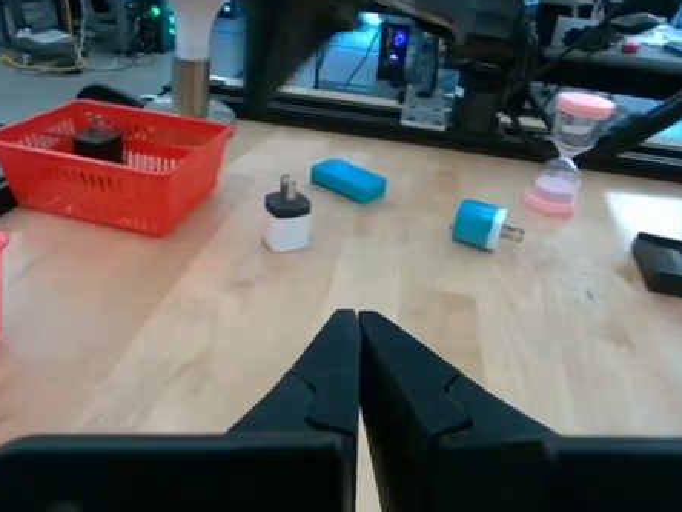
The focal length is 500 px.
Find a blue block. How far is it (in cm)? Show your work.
Location: (340, 176)
Opposite edges: (314, 166), (383, 195)
Apparent size = sqrt((383 - 314)**2 + (195 - 166)**2) = 75 px
True size ~ 6.8 cm
Depth = focal length * true size / apparent size = 500 * 6.8 / 75 = 45.3 cm
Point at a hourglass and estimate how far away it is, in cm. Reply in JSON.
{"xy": [585, 109], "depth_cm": 39.2}
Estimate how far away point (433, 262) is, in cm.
35.7
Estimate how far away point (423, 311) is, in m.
0.309
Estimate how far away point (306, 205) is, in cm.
34.6
